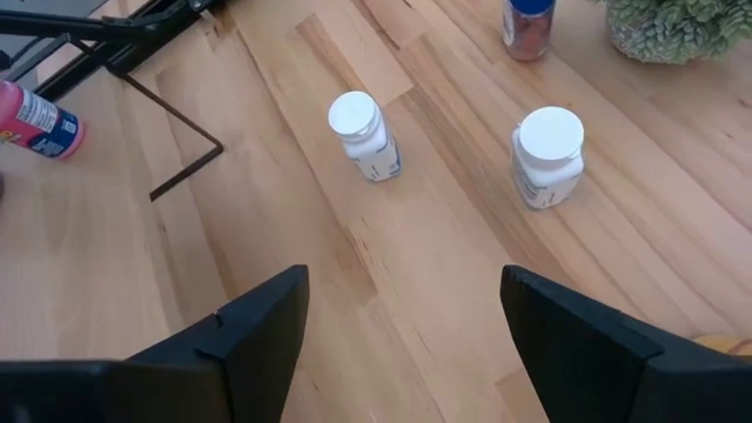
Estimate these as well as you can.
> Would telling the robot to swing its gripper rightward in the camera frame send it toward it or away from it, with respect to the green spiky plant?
toward it
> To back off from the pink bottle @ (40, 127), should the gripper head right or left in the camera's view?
right
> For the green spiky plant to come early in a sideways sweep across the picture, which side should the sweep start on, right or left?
right
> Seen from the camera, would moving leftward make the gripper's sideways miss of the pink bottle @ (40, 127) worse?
no
